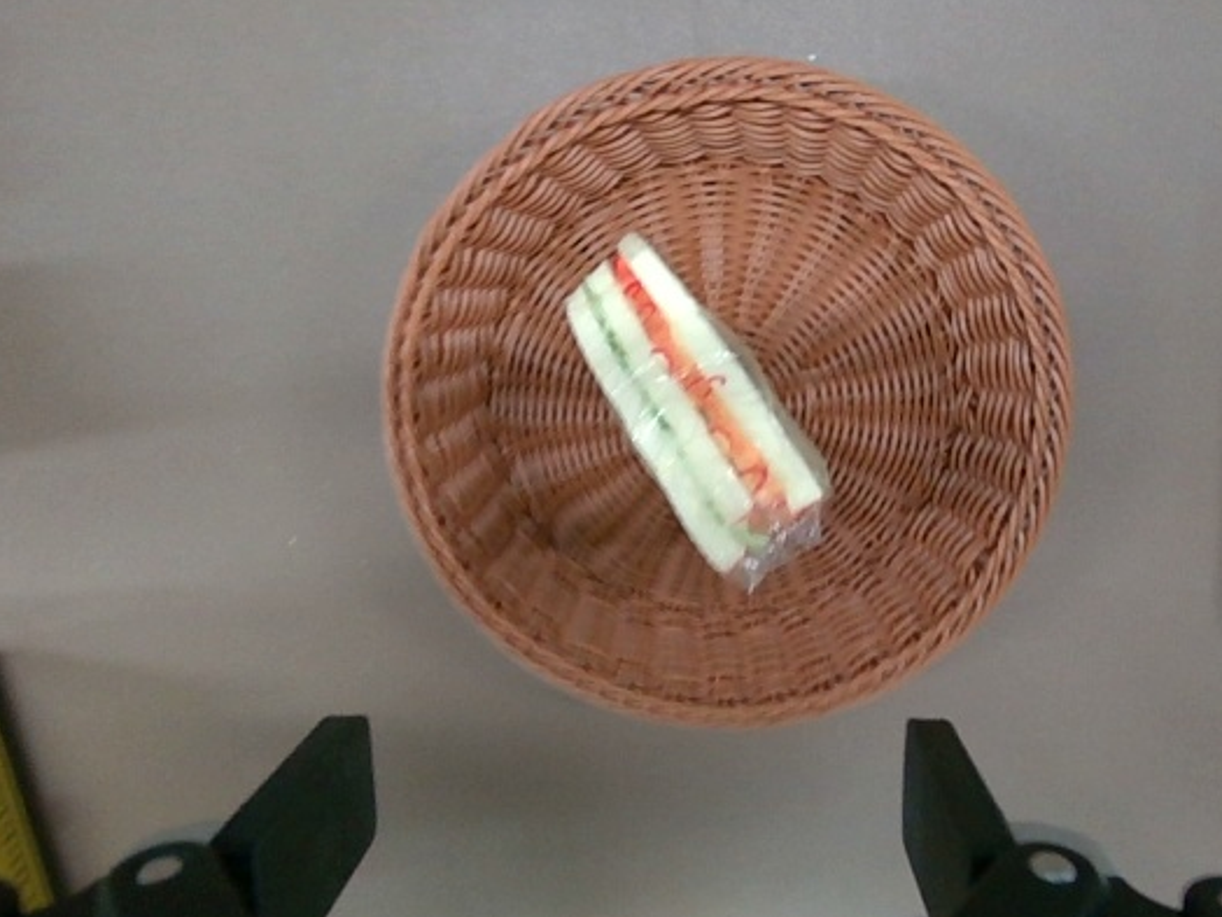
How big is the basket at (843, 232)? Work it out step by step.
Real size ≈ 28.7 cm
Edge pixels: (385, 392), (1069, 392)
Apparent size = 1069 - 385 = 684 px
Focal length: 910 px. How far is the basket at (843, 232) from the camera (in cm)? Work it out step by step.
Depth = focal length × real size / apparent size = 910 × 28.7 / 684 = 38.2 cm
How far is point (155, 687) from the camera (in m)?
0.480
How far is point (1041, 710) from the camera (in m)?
0.485
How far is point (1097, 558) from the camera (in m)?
0.461
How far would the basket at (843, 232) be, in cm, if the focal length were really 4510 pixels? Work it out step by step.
Depth = focal length × real size / apparent size = 4510 × 28.7 / 684 = 189.2 cm
